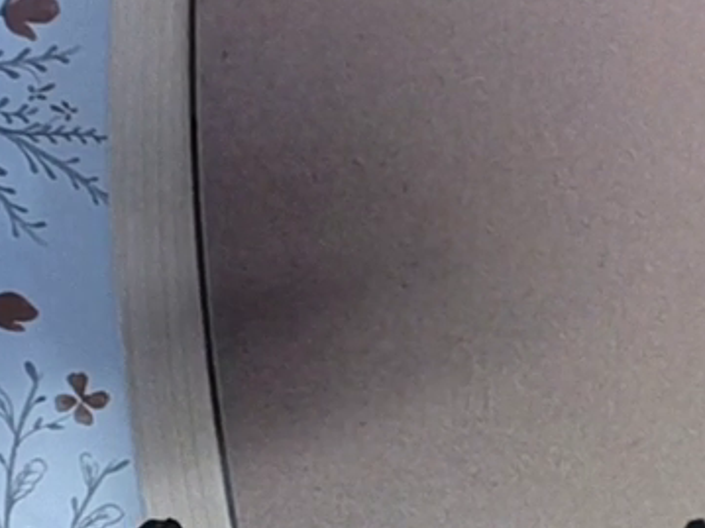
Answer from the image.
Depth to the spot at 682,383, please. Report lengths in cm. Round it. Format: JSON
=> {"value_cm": 20}
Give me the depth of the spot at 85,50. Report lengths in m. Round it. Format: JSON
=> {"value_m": 0.15}
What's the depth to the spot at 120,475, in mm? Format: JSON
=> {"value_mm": 151}
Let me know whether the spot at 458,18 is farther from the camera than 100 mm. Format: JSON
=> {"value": true}
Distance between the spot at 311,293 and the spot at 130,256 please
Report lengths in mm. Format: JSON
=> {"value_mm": 42}
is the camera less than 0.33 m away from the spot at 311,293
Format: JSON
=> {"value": true}
